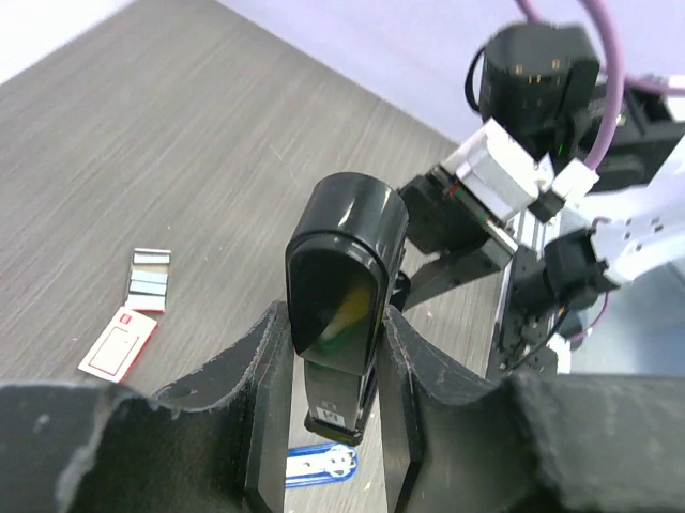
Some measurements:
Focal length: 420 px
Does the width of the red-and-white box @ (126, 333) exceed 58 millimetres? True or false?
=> False
